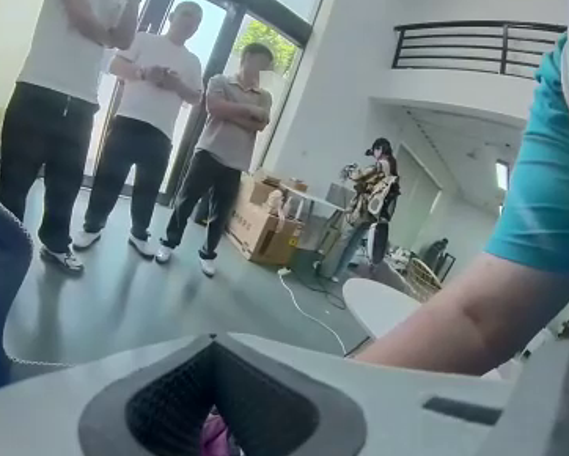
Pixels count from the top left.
[INFO] depth reading for the spot at [299, 338]: 151 cm
[INFO] depth reading for the spot at [55, 104]: 54 cm
[INFO] depth reading for the spot at [227, 21]: 204 cm
[INFO] depth reading for the spot at [74, 181]: 77 cm
[INFO] depth reading for the spot at [346, 205]: 304 cm
